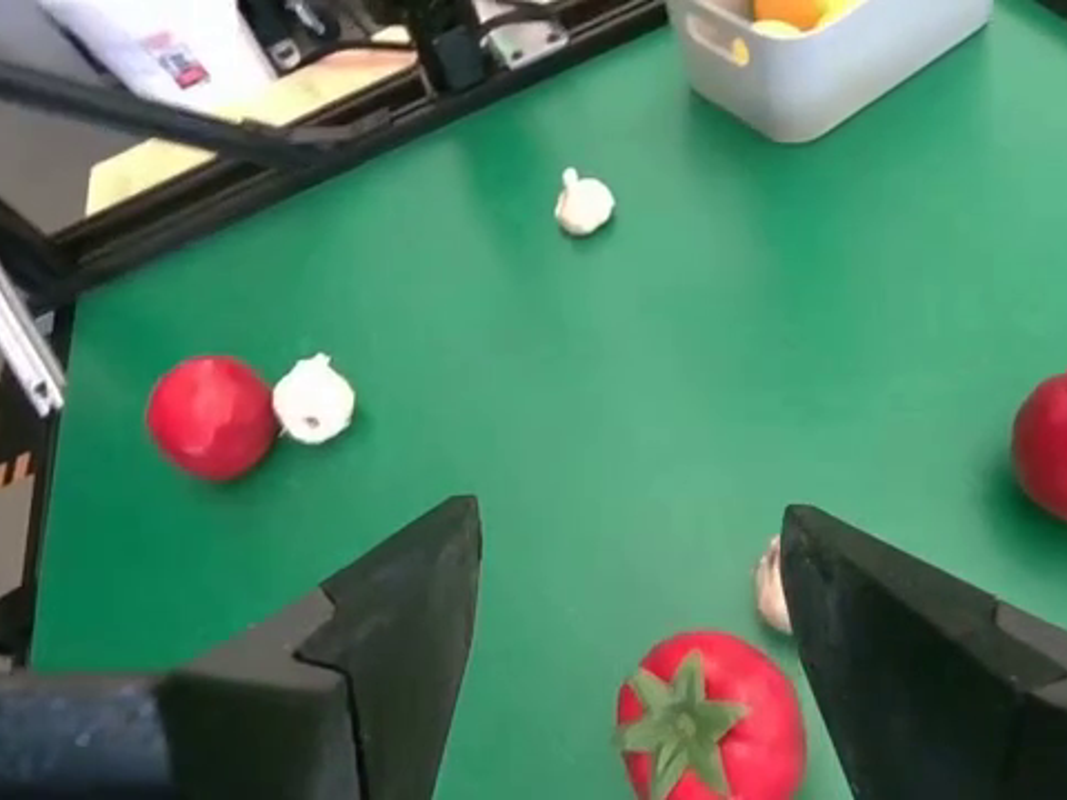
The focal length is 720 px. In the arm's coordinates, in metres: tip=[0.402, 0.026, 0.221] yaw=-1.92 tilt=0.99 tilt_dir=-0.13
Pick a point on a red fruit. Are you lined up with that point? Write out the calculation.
Red fruit: pixel (707, 703)
Where the gripper would land if lowered straight down: (754, 719)
Gap right in the image ≈ -0.015 m
Gap up in the image ≈ 0.005 m
Image right, in the arm's axes = (cos(yaw), sin(yaw)) = (cos(-1.92), sin(-1.92)) = (-0.342, -0.940)
Image up, in the arm's axes = (-sin(yaw), cos(yaw)) = (0.940, -0.342)
Move = gap right · image right + gap up · image up = -0.015 · (-0.342, -0.940) + 0.005 · (0.940, -0.342) = (0.010, 0.012) m
Target = tip + move = (0.402, 0.026) + (0.010, 0.012) = (0.412, 0.038) m
Distance to move = √(0.010² + 0.012²) = 0.016 m
Lined up (within 0.02 m)? 0.016 < 0.02, so yes
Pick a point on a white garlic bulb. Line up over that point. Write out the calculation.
White garlic bulb: pixel (583, 201)
Where the gripper would land if lowered straight down: (754, 719)
Gap right in the image ≈ -0.064 m
Gap up in the image ≈ 0.305 m
Image right, in the arm's axes = (cos(yaw), sin(yaw)) = (cos(-1.92), sin(-1.92)) = (-0.342, -0.940)
Image up, in the arm's axes = (-sin(yaw), cos(yaw)) = (0.940, -0.342)
Move = gap right · image right + gap up · image up = -0.064 · (-0.342, -0.940) + 0.305 · (0.940, -0.342) = (0.309, -0.044) m
Target = tip + move = (0.402, 0.026) + (0.309, -0.044) = (0.711, -0.018) m
Distance to move = √(0.309² + (-0.044)²) = 0.312 m
Lined up before moving (within 0.02 m)? 0.312 ≥ 0.02, so no
